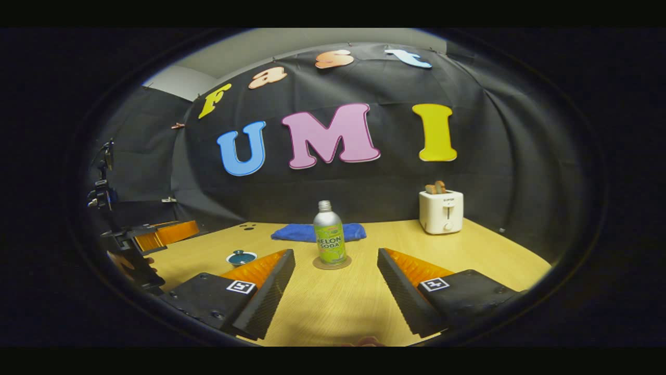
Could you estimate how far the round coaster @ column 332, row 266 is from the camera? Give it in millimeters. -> 368 millimeters
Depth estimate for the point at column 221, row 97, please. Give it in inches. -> 24.7 inches
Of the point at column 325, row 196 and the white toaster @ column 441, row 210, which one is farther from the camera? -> the point at column 325, row 196
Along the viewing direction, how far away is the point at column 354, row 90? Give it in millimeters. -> 541 millimeters
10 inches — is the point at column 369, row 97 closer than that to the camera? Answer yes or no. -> no
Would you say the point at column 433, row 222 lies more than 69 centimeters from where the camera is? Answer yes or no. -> no
